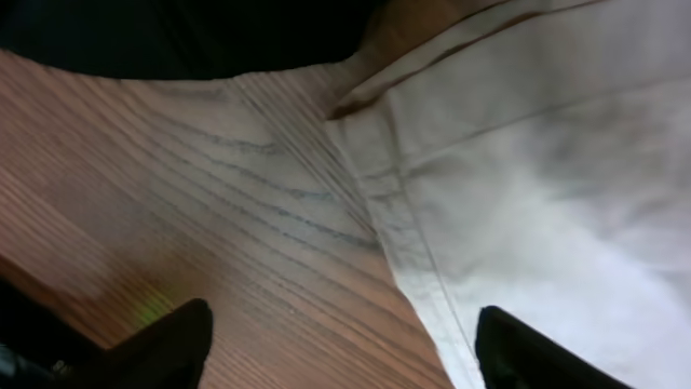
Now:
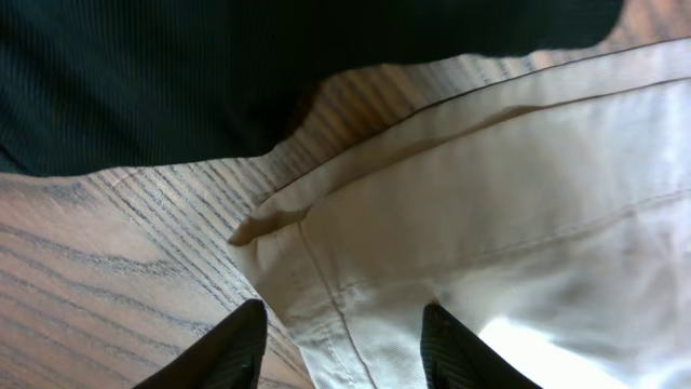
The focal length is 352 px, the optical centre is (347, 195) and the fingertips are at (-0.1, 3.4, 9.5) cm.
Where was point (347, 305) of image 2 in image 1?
[403, 170]
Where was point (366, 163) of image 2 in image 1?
[416, 64]
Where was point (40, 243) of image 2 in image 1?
[196, 133]
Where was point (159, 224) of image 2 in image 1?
[272, 116]
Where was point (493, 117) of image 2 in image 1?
[509, 22]
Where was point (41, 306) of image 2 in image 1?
[195, 178]
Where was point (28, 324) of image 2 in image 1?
[186, 191]
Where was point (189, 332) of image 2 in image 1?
[289, 197]
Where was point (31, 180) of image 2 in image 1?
[191, 87]
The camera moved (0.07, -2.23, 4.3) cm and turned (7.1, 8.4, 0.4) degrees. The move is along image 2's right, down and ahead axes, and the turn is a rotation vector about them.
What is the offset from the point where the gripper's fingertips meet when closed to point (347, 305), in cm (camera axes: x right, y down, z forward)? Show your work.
Same point in image 1: (403, 170)
Lens distortion: small
Without the rotation = (403, 170) rotated by (-7.1, -8.4, -0.4) degrees = (351, 214)
Parallax in y = 214 - 305 = -91 px
Pixels from centre = 214 - 195 = 19 px
Depth = (focal length * move down - pixels from centre * move ahead) / parallax = (352 * (-2.23) - 19 * 4.3) / (-91) = (-784.96 - 81.7) / (-91) = -866.66 / (-91) = 9.5 cm
Right of the camera = (x - centre x) * depth / focal length = (347 - 347) * 9.5 / 352 = 0.0 cm
Down from the camera = (y - centre y) * depth / focal length = (305 - 195) * 9.5 / 352 = 3.0 cm
From the fingertips = (right, down, depth) - fingertips = (0.0, 3.0, 9.5) - (-0.1, 3.4, 9.5) = (0.1, -0.4, 0.0) cm
If I closed now, would that point be between the fingertips? yes
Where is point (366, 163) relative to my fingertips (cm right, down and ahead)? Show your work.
Same point in image 1: (416, 64)
Lens distortion: small
Without the rotation = (416, 64) rotated by (-7.1, -8.4, -0.4) degrees = (361, 113)
Parallax in y = 113 - 163 = -50 px
Pixels from centre = 113 - 195 = -82 px
Depth = (focal length * move down - pixels from centre * move ahead) / parallax = (352 * (-2.23) - (-82) * 4.3) / (-50) = (-784.96 - (-352.6)) / (-50) = -432.36 / (-50) = 8.6 cm
Right of the camera = (x - centre x) * depth / focal length = (366 - 347) * 8.6 / 352 = 0.5 cm
Down from the camera = (y - centre y) * depth / focal length = (163 - 195) * 8.6 / 352 = -0.8 cm
From the fingertips = (right, down, depth) - fingertips = (0.5, -0.8, 8.6) - (-0.1, 3.4, 9.5) = (0.6, -4.2, -0.9) cm
If I closed now, would that point be between the fingertips? no
